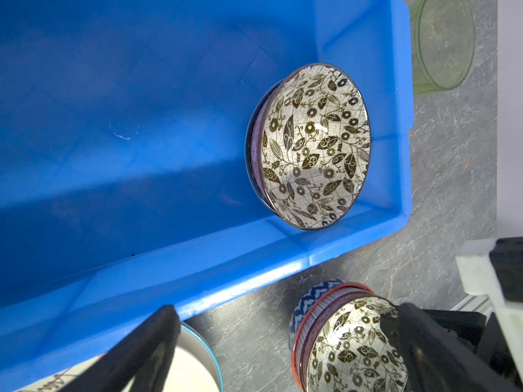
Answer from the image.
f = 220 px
After a quarter turn to the left, which edge would the green cup be closer to, the bottom or top?
Answer: top
Which way should the green cup slide to reach the nearer side edge of the photo, right or left?
Answer: right
